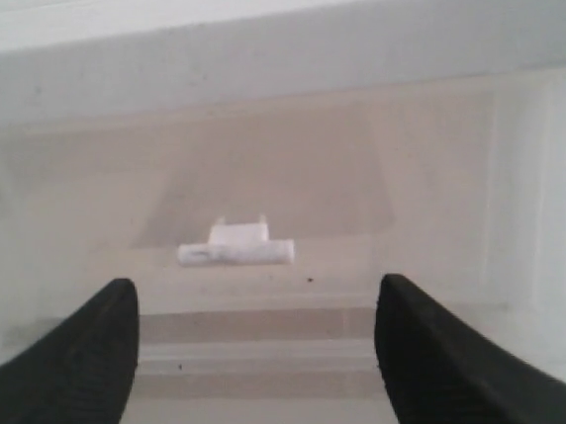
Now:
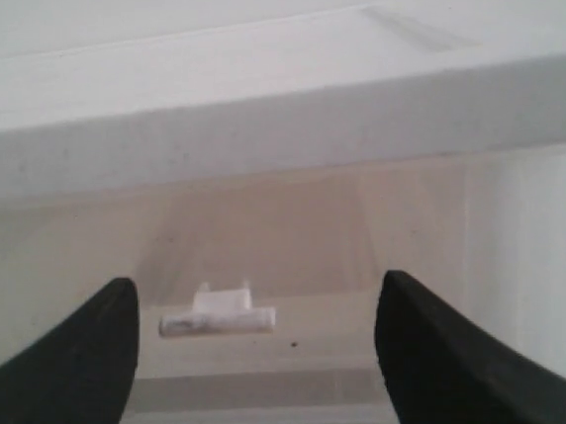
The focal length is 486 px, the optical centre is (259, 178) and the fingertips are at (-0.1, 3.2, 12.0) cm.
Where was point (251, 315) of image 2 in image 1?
[268, 247]
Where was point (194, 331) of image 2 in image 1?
[211, 261]
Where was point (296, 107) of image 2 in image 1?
[321, 23]
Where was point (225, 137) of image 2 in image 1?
[246, 58]
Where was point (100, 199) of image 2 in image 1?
[117, 124]
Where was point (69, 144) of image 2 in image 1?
[85, 65]
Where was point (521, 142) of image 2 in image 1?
[553, 60]
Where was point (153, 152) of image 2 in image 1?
[172, 74]
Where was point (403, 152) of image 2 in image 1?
[430, 73]
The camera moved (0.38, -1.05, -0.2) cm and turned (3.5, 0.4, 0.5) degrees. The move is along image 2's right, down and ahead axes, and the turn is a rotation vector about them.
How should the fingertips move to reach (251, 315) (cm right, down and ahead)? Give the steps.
Same point in image 1: (268, 247)
Lens distortion: small
Corrected for the turn = (268, 247) rotated by (-3.5, -0.4, -0.5) degrees = (265, 278)
Parallax in y = 278 - 315 = -37 px
Pixels from centre = 278 - 178 = 100 px
Depth = (focal length * move down - pixels from centre * move ahead) / parallax = (486 * (-1.05) - 100 * (-0.2)) / (-37) = (-510.3 - (-20)) / (-37) = -490.3 / (-37) = 13.3 cm
Right of the camera = (x - centre x) * depth / focal length = (251 - 259) * 13.3 / 486 = -0.2 cm
Down from the camera = (y - centre y) * depth / focal length = (315 - 178) * 13.3 / 486 = 3.7 cm
Offset = (right, down, depth) - fingertips = (-0.2, 3.7, 13.3) - (-0.1, 3.2, 12.0) = (-0.1, 0.5, 1.3) cm
If I closed now, would that point be between the fingertips? maybe
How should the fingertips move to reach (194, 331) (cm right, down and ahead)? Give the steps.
Same point in image 1: (211, 261)
Lens distortion: small
Corrected for the turn = (211, 261) rotated by (-3.5, -0.4, -0.5) degrees = (208, 292)
Parallax in y = 292 - 331 = -39 px
Pixels from centre = 292 - 178 = 114 px
Depth = (focal length * move down - pixels from centre * move ahead) / parallax = (486 * (-1.05) - 114 * (-0.2)) / (-39) = (-510.3 - (-22.8)) / (-39) = -487.5 / (-39) = 12.5 cm
Right of the camera = (x - centre x) * depth / focal length = (194 - 259) * 12.5 / 486 = -1.7 cm
Down from the camera = (y - centre y) * depth / focal length = (331 - 178) * 12.5 / 486 = 3.9 cm
Offset = (right, down, depth) - fingertips = (-1.7, 3.9, 12.5) - (-0.1, 3.2, 12.0) = (-1.6, 0.7, 0.5) cm
If I closed now, would that point be between the fingertips? yes
